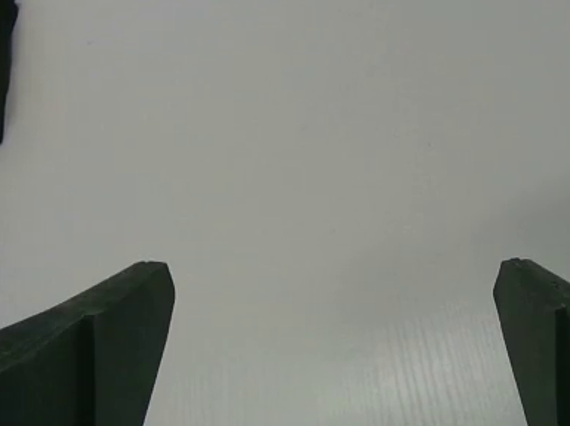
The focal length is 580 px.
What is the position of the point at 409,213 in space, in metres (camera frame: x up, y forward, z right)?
(0.000, 0.296, 0.065)

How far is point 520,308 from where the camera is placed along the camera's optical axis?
0.128 m

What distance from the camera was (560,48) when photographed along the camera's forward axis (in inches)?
10.53

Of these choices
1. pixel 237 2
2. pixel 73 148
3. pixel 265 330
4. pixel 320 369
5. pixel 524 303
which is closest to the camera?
pixel 524 303

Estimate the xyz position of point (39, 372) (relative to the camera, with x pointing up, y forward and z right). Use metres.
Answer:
(-0.024, 0.094, -0.037)

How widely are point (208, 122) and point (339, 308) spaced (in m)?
0.184

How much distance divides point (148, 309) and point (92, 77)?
0.461 metres

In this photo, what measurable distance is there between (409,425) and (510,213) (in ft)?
0.357

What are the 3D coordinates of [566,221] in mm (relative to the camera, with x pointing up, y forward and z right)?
(-4, 244, 124)

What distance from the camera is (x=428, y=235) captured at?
0.938 feet

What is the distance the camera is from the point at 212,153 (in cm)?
41.1

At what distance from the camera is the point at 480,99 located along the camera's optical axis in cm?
28.8

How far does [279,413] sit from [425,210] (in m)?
0.133

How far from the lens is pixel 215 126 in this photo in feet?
1.367

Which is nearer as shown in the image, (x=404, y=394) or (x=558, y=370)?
(x=558, y=370)

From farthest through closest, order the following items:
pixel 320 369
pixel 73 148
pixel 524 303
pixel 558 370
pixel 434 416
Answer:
pixel 73 148 > pixel 320 369 > pixel 434 416 > pixel 524 303 > pixel 558 370

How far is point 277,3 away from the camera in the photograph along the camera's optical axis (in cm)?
41.4

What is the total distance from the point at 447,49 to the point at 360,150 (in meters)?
0.074

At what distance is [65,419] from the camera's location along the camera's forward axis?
0.101 meters

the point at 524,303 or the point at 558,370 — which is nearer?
the point at 558,370

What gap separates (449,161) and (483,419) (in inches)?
4.89

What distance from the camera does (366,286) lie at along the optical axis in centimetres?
30.1
